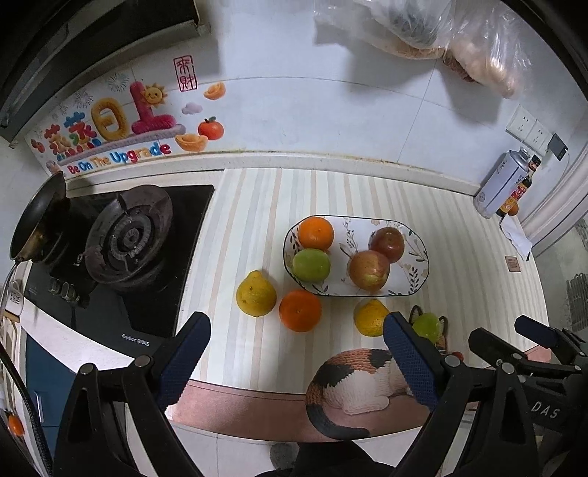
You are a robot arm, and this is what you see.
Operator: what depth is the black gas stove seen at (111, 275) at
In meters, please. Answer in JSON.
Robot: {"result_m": 0.336}
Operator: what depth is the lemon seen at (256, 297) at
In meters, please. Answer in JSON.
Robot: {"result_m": 0.313}
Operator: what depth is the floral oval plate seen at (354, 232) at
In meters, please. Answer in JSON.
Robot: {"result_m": 0.426}
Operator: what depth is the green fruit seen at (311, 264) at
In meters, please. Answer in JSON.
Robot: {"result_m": 0.340}
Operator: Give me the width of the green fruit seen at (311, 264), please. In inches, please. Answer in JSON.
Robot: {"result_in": 2.3}
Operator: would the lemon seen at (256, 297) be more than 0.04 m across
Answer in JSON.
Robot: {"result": true}
